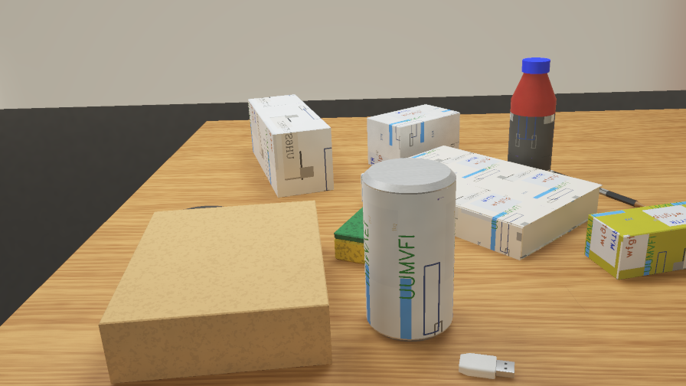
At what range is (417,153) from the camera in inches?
31.24

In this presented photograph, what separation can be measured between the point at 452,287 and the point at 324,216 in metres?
0.247

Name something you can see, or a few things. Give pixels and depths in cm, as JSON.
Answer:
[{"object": "box", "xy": [291, 145], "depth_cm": 71.7}, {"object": "can", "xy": [409, 247], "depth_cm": 42.4}]

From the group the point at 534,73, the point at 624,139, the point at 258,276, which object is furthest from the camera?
the point at 624,139

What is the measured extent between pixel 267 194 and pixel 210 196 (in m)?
0.068

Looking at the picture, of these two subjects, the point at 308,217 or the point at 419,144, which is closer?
the point at 308,217

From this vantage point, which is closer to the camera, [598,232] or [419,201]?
[419,201]

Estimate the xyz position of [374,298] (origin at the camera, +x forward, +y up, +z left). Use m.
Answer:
(0.454, -0.076, -0.023)

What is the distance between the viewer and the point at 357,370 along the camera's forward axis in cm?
42.8

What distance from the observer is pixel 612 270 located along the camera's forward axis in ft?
1.744

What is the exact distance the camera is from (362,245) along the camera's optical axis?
0.562 meters

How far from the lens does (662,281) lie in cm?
52.1

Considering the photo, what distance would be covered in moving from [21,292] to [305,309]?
87.97 inches

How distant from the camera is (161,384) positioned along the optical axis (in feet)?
1.387

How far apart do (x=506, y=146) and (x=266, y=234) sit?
47.6cm

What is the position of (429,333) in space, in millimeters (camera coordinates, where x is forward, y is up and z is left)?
(451, -101, -62)

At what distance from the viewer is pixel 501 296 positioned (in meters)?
0.509

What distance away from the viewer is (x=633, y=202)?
666 mm
